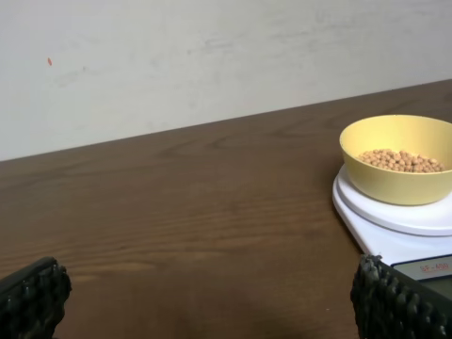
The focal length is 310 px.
Sideways, where's the white scale at (442, 240) compared to the fingertips?
Answer:
19.8cm right
Estimate how far from the lens the pale-yellow bowl at (423, 136) is.
Answer:
about 33.1cm
If the gripper moves 6cm in the direction it points, is it still short of the white scale at (442, 240), or not?
Answer:
yes
side-to-side offset of the pale-yellow bowl at (423, 136) from fingertips
Answer:
22.9cm right
